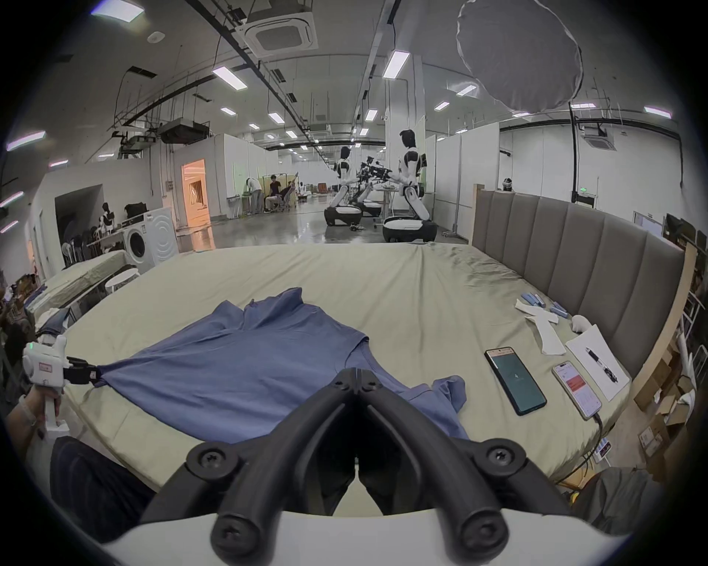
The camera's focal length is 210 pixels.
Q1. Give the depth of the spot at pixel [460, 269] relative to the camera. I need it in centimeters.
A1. 78.9 centimeters.

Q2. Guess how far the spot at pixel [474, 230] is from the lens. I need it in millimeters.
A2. 1099 millimeters.

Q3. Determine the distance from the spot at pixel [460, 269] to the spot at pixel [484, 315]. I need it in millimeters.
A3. 336 millimeters.

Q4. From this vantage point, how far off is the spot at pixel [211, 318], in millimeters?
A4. 463 millimeters.

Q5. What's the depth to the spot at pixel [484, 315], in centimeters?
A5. 49.5 centimeters.

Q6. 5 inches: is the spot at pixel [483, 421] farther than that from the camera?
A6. Yes.

